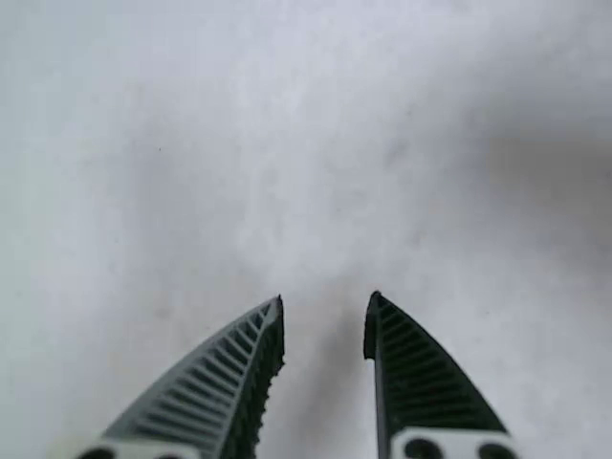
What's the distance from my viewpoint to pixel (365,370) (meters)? 0.149
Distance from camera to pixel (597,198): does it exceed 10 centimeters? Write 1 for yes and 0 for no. 1
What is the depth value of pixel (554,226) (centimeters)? 14.1
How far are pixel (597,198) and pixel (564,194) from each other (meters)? 0.009
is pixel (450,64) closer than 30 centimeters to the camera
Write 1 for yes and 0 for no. 1
